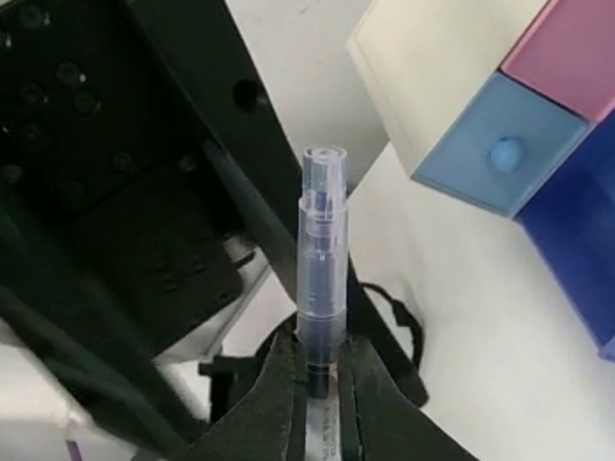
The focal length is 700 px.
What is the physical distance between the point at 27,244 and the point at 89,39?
0.050 m

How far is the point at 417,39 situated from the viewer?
0.429 metres

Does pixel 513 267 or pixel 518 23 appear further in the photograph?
pixel 513 267

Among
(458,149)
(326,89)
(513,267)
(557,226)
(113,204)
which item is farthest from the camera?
(326,89)

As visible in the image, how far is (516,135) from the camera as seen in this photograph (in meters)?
0.385

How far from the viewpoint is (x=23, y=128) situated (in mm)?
163

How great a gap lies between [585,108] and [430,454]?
1.117ft

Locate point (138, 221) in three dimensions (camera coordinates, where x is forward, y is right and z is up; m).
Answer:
(0.184, -0.044, 0.002)

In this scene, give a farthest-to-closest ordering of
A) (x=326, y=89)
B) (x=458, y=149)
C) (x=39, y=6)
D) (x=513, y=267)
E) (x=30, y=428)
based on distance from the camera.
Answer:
(x=326, y=89), (x=513, y=267), (x=30, y=428), (x=458, y=149), (x=39, y=6)

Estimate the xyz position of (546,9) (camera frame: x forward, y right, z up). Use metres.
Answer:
(0.336, 0.117, 0.108)

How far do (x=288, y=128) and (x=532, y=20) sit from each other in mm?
485

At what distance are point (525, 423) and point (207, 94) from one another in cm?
38.5

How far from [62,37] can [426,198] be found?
1.691ft

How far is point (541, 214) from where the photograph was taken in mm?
448

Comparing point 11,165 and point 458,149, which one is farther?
point 458,149

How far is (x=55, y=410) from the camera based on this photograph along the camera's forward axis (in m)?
0.478

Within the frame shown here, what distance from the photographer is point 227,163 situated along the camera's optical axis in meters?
0.164

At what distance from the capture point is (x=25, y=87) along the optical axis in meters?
0.161

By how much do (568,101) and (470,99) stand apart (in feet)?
0.184

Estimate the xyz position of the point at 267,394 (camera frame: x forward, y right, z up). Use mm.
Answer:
(105, -6, -25)

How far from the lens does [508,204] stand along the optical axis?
0.418 meters

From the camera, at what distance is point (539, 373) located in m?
0.470

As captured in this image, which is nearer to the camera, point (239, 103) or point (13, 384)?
point (239, 103)
